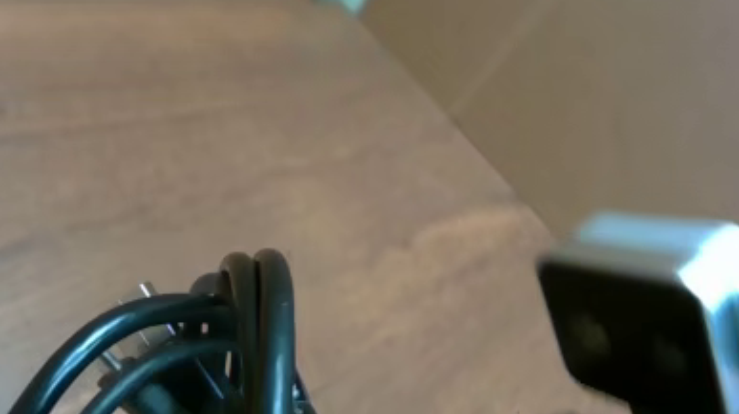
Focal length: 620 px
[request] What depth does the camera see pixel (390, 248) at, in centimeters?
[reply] It's roughly 61.7 cm from the lens.
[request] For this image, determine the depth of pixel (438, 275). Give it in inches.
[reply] Close to 24.9 in.
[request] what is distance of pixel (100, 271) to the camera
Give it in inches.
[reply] Estimated at 16.4 in.
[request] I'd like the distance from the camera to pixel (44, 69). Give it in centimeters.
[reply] I'd say 50.3 cm.
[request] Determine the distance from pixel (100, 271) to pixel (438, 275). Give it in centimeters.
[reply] Somewhere around 33.6 cm.
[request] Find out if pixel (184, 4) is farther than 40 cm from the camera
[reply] Yes
